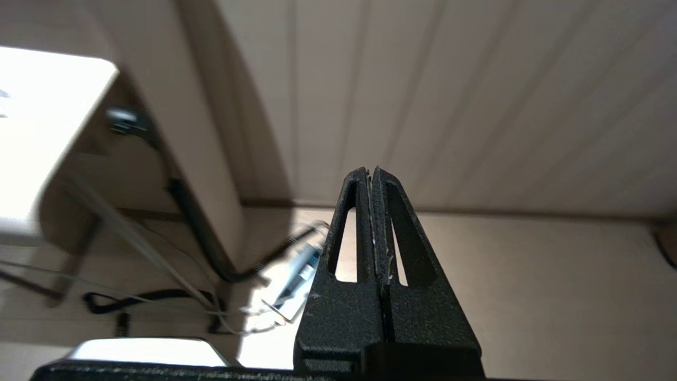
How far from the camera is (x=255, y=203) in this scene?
1.078 m

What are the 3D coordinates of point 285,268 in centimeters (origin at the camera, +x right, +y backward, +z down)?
(-16.0, -100.9, 22.6)

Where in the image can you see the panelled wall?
[476,105]

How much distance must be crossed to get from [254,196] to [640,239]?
1.277 metres

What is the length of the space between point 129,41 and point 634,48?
2.351ft

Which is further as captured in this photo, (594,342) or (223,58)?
(594,342)

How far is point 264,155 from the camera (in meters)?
0.845

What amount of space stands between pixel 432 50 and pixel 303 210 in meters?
0.687

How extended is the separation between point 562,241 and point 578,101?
652 millimetres

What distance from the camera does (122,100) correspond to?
1.288 ft

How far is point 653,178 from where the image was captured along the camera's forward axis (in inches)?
33.56

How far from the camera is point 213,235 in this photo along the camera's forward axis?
0.738m

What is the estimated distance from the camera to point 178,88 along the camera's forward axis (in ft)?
1.677

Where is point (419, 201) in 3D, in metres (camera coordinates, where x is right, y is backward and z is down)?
(0.238, -1.019, 0.031)

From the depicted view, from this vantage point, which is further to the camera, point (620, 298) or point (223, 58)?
point (620, 298)

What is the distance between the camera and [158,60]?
0.443m

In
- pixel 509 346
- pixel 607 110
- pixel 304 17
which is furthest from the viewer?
pixel 509 346

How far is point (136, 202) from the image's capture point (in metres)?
1.009
